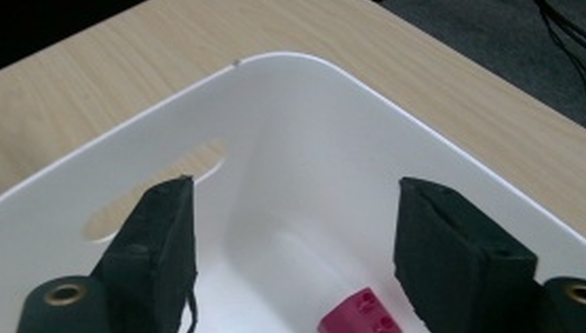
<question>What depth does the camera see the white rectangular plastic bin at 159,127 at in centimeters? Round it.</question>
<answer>20 cm</answer>
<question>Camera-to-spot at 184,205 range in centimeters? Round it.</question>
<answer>9 cm</answer>
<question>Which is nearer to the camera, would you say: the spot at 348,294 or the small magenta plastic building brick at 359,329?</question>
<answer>the small magenta plastic building brick at 359,329</answer>
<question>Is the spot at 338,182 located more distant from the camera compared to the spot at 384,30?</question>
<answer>no</answer>
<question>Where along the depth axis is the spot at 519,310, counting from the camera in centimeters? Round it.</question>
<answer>7 cm</answer>
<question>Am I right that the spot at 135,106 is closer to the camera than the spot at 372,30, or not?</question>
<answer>yes</answer>
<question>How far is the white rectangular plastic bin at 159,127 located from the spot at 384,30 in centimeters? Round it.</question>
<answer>33 cm</answer>
